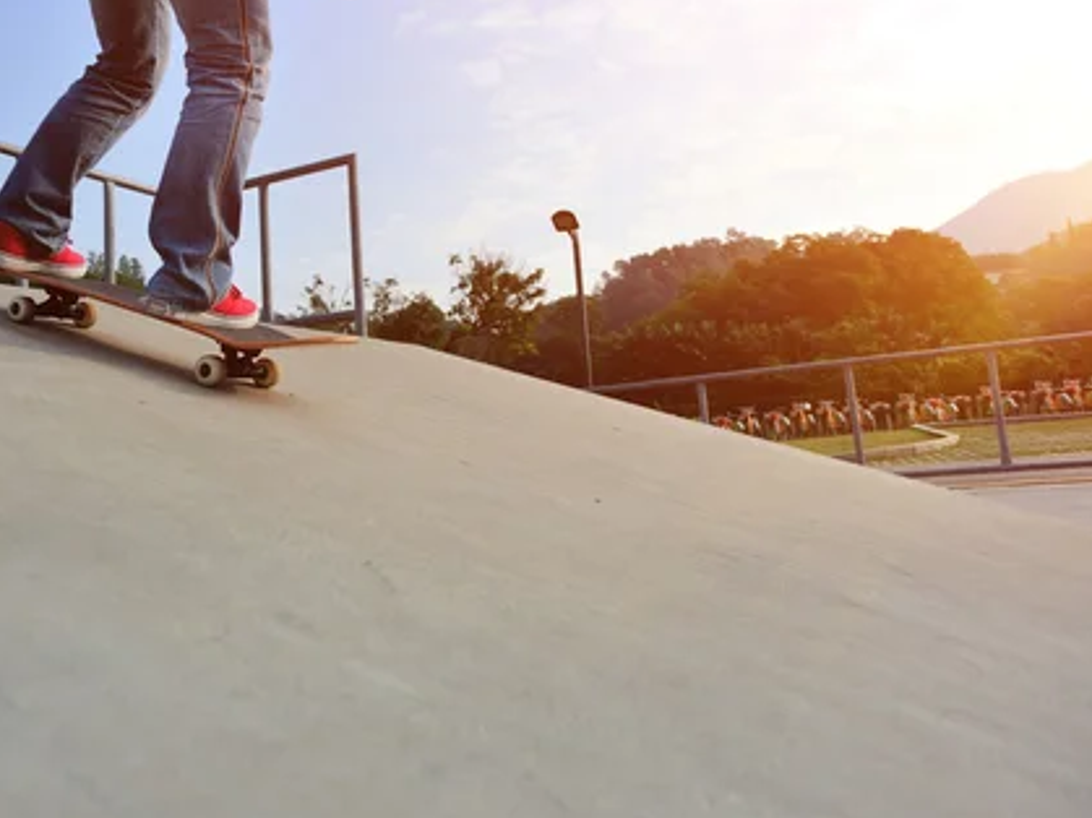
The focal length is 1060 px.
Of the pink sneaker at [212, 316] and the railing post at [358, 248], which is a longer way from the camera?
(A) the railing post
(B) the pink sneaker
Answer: A
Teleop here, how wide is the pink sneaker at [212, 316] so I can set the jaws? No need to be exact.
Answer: 0.1 m.
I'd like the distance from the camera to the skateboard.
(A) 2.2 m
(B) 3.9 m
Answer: A
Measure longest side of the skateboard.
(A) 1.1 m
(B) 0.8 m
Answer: B
